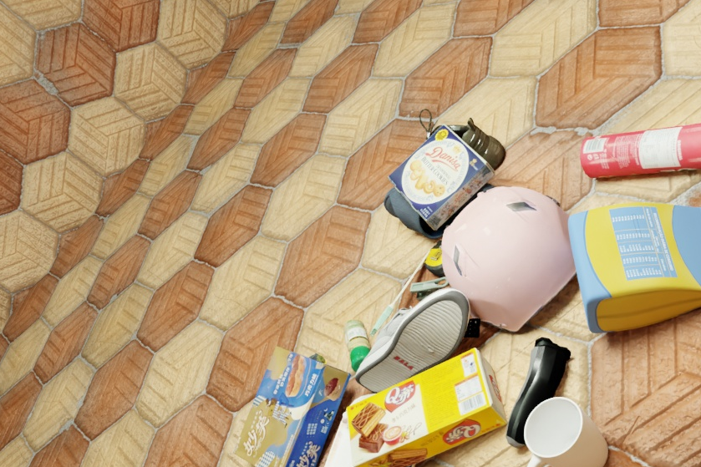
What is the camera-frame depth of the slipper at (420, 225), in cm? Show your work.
Edges: (388, 192), (493, 187)
Real size parallel to the image plane ≈ 19.4 cm
Size in the image = sqrt((493 - 388)^2 + (192 - 187)^2) = 105 px
Focal length ≈ 770 px
Depth = focal length * real size / size in the image = 770 * 19.4 / 105 = 142.3 cm
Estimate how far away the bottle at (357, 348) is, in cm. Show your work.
Edges: (347, 321), (358, 369)
Real size parallel to the image plane ≈ 8.7 cm
Size in the image = sqrt((358 - 347)^2 + (369 - 321)^2) = 49 px
Depth = focal length * real size / size in the image = 770 * 8.7 / 49 = 136.7 cm
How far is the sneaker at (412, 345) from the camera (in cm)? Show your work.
Edges: (355, 378), (470, 307)
Real size parallel to the image plane ≈ 21.9 cm
Size in the image = sqrt((470 - 355)^2 + (378 - 307)^2) = 135 px
Depth = focal length * real size / size in the image = 770 * 21.9 / 135 = 124.9 cm
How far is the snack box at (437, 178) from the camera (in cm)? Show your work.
Edges: (476, 126), (405, 225)
Real size parallel to the image plane ≈ 21.4 cm
Size in the image = sqrt((476 - 405)^2 + (225 - 126)^2) = 122 px
Depth = focal length * real size / size in the image = 770 * 21.4 / 122 = 135.1 cm
